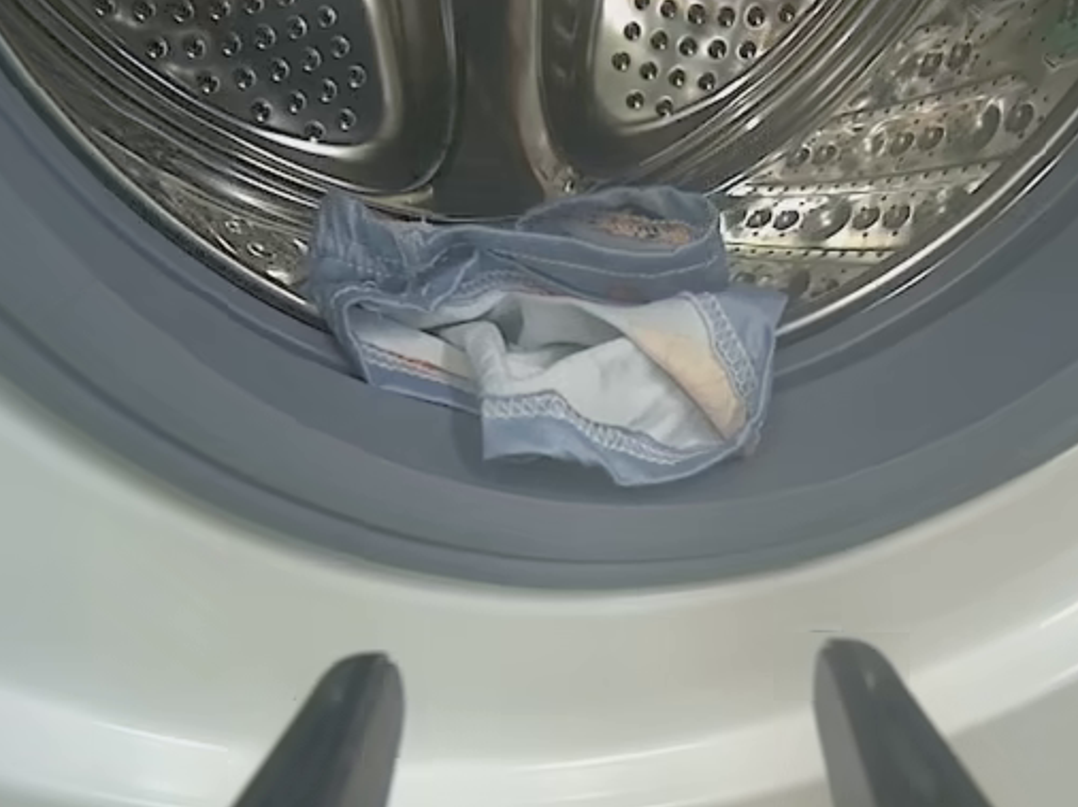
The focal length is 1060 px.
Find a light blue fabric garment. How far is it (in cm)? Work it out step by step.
Pixel: (565, 324)
Endpoints: (341, 344), (773, 332)
Size in pixels = sqrt((773 - 341)^2 + (344 - 332)^2) = 432 px
Real size: about 10.9 cm
Distance from the camera = focal length * real size / size in pixels = 1060 * 10.9 / 432 = 26.7 cm
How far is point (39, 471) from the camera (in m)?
0.194
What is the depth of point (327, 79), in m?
0.490
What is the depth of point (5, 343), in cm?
17.6
